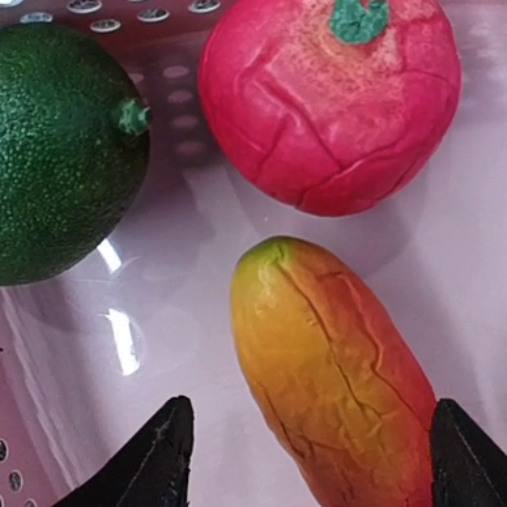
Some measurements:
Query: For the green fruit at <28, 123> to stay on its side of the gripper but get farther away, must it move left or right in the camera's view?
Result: left
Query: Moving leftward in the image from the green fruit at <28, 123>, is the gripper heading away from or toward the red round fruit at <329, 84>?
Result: away from
